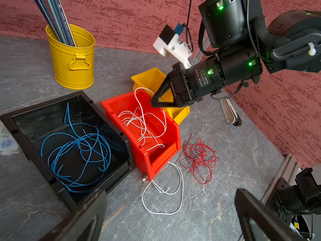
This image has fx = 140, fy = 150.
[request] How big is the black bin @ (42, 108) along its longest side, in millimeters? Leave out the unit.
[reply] 182
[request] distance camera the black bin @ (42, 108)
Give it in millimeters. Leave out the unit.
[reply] 228
